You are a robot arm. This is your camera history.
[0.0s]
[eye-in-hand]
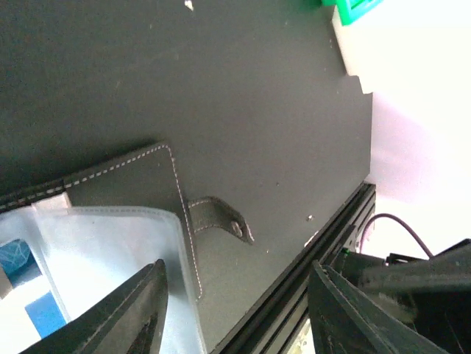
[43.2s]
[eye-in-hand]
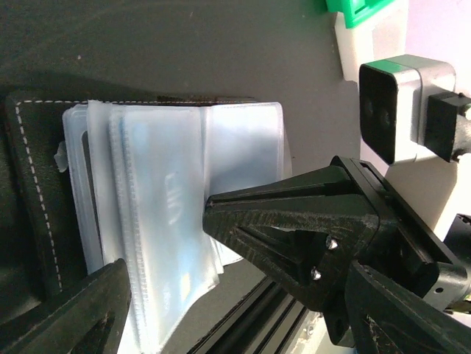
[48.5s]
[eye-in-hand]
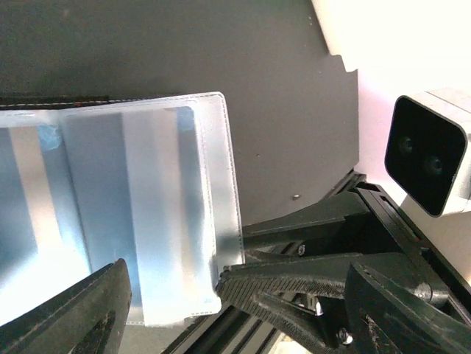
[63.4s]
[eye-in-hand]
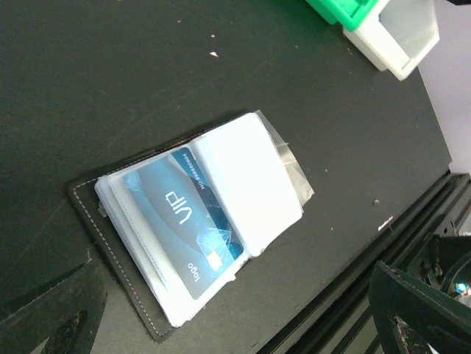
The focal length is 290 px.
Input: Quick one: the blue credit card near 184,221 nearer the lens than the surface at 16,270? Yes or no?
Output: no
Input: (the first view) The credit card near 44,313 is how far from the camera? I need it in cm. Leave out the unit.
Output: 9.8
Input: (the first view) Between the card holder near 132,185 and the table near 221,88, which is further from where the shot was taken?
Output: table
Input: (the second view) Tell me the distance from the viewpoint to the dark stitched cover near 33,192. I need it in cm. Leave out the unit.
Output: 9.0
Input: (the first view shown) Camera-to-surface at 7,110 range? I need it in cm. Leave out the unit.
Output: 9.6
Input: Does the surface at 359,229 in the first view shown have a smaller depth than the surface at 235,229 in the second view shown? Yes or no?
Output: no
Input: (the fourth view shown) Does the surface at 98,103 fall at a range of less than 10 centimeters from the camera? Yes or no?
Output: no
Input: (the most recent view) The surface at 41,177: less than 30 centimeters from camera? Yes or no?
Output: yes
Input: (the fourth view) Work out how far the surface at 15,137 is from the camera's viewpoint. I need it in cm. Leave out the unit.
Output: 14.8
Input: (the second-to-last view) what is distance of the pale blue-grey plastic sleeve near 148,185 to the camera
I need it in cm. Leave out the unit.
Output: 11.8
